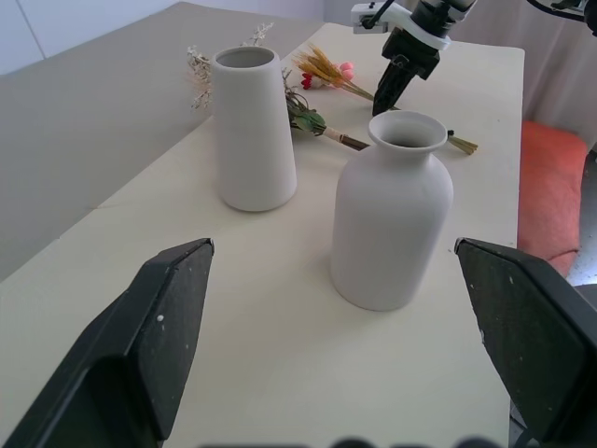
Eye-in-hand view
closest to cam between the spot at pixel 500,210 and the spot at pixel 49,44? the spot at pixel 500,210
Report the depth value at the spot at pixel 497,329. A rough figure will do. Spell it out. eight centimetres
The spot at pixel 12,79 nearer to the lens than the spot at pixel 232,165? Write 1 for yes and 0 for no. 0
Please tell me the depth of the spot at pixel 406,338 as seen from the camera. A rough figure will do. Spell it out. twenty-seven centimetres
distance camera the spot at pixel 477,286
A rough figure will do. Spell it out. nine centimetres
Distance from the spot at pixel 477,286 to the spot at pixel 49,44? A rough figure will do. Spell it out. eighty-two centimetres
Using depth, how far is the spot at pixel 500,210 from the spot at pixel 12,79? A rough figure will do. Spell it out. seventy-four centimetres
